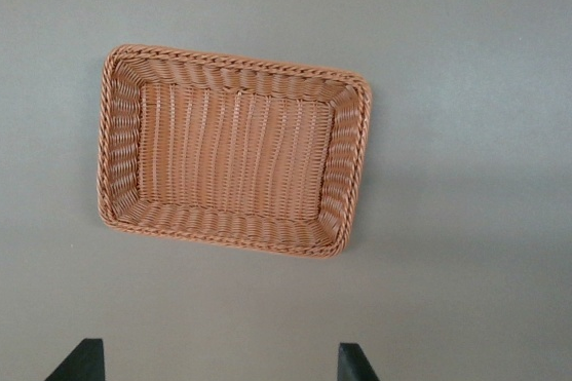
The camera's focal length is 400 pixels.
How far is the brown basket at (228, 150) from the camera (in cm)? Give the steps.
True size ≈ 34.2 cm
Edges: (100, 133), (362, 168)
Apparent size = sqrt((362 - 100)^2 + (168 - 133)^2) = 264 px
Distance from the camera = focal length * true size / apparent size = 400 * 34.2 / 264 = 51.8 cm
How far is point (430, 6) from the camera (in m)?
0.526
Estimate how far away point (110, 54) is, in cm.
49.6
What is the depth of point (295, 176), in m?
0.573
